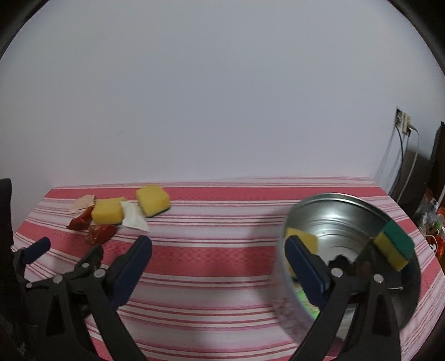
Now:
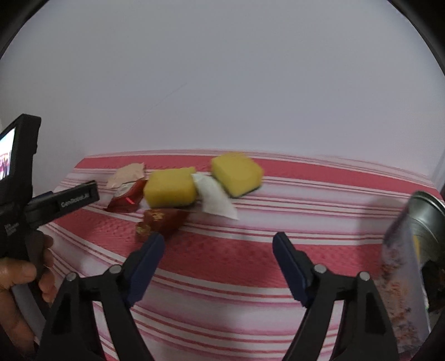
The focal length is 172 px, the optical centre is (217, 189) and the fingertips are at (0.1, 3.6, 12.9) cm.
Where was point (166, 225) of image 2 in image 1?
[101, 234]
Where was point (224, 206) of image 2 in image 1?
[140, 223]
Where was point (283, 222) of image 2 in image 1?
[180, 232]
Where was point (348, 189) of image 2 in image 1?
[249, 203]
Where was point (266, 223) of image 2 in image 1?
[168, 233]
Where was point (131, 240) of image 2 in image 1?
[83, 247]
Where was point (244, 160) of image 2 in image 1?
[157, 189]
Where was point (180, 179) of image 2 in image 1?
[113, 206]
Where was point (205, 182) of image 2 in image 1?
[128, 207]
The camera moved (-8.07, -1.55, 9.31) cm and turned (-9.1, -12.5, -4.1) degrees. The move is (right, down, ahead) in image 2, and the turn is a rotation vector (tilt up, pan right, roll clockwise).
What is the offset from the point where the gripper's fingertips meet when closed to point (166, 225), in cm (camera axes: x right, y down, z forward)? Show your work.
Match in image 1: (101, 234)
Lens distortion: too large to triangulate
Depth by eye ≈ 16.6 cm
Right of the camera ≈ -5.2 cm
Down from the camera ≈ 3.6 cm
From the fingertips = (right, down, depth) - fingertips = (-5.2, 3.6, 16.6) - (0.1, 3.6, 12.9) = (-5.3, 0.0, 3.7) cm
Between the fingers? no
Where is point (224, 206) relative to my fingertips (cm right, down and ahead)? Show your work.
Match in image 1: (140, 223)
Lens distortion: too large to triangulate
Depth by eye ≈ 19.0 cm
Right of the camera = (x - centre x) × depth / focal length = (224 - 217) × 19.0 / 172 = 0.8 cm
Down from the camera = (y - centre y) × depth / focal length = (206 - 189) × 19.0 / 172 = 1.9 cm
From the fingertips = (right, down, depth) - fingertips = (0.8, 1.9, 19.0) - (0.1, 3.6, 12.9) = (0.7, -1.7, 6.1) cm
Between the fingers? no
